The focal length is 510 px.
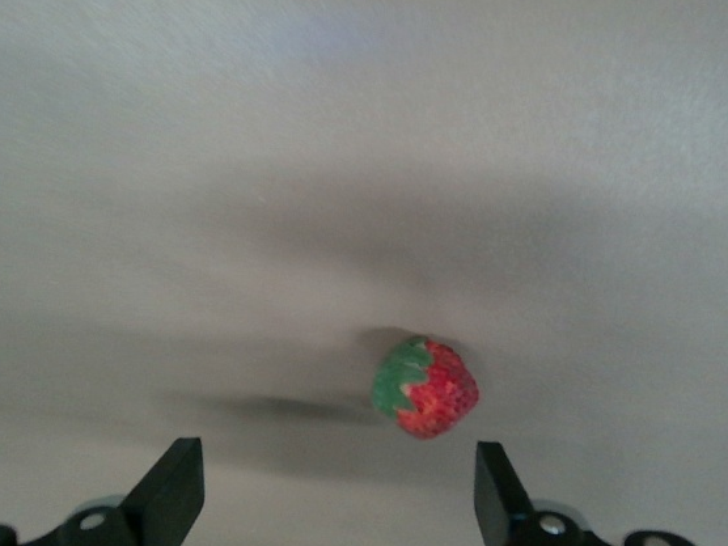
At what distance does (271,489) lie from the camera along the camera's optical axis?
0.658 feet

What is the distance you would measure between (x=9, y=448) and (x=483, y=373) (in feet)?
0.59

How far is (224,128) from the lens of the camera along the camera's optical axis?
0.523 ft

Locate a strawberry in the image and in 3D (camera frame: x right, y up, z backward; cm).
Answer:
(426,388), at (2.0, -3.6, -16.0)

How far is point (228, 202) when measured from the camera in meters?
0.17

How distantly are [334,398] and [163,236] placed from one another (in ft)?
0.28

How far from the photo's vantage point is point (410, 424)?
0.17 m

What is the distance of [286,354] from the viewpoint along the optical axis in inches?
7.22

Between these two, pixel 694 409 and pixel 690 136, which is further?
pixel 694 409

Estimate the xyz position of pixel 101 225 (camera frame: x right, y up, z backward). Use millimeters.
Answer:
(-86, 15, -167)

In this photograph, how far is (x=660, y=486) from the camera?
20.9 cm

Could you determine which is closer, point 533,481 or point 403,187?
point 403,187

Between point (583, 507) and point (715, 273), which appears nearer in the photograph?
point (715, 273)

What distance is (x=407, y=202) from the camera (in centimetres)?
16.9

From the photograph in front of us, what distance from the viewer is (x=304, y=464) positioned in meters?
0.20

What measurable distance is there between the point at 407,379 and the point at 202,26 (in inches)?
4.89

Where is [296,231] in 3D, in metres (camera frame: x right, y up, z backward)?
(-0.022, 0.014, -0.170)

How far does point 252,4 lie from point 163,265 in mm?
87
